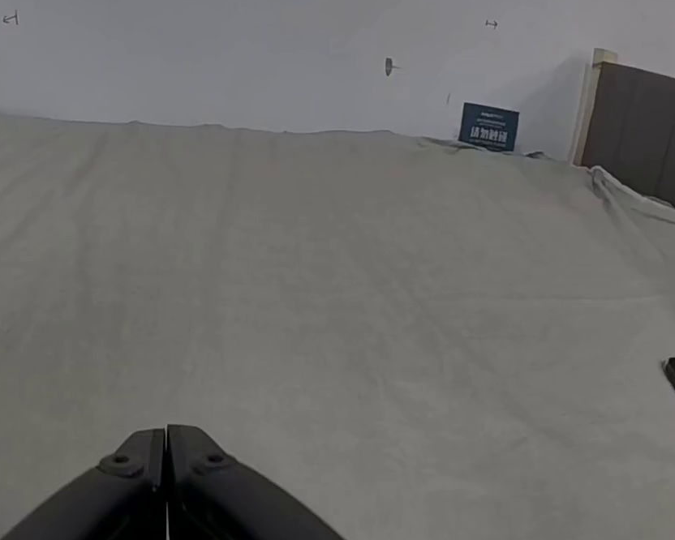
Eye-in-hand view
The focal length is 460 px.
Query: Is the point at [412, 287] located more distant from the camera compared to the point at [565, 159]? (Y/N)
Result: N
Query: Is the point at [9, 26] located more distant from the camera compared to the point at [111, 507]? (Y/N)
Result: Y
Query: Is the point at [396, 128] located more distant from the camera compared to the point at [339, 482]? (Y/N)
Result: Y
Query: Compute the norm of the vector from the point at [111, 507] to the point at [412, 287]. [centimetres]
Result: around 43.3 centimetres
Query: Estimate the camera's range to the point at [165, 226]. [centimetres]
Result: around 49.7 centimetres
